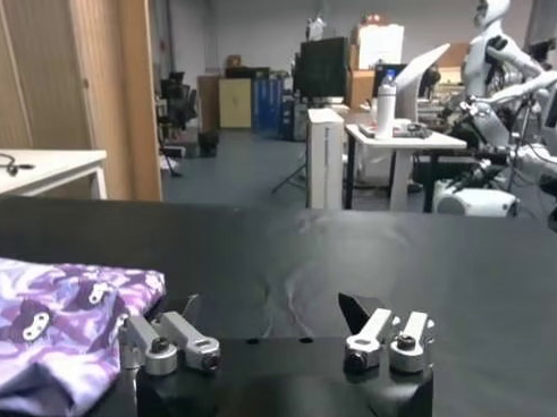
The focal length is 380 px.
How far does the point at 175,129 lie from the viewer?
18.070 feet

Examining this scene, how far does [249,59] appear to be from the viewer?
681.3 centimetres

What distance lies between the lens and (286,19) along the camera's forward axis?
656.5cm

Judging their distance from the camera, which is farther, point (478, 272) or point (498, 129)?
point (498, 129)

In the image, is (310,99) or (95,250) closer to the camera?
(95,250)

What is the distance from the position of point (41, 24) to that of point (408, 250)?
89.46 inches

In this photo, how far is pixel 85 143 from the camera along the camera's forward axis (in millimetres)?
2062

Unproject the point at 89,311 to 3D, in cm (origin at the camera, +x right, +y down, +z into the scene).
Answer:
(-17.8, 9.6, 33.5)

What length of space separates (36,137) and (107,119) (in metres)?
0.45

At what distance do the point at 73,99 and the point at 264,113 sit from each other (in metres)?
5.17

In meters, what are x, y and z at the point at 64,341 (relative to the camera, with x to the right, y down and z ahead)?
(-0.190, 0.118, 0.314)

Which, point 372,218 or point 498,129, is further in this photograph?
point 498,129

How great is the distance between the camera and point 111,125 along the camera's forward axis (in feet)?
7.40

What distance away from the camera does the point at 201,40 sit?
22.387 ft

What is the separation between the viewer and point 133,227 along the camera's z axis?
24.59 inches

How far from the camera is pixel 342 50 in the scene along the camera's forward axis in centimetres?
212.2

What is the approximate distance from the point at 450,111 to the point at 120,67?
2.36 metres
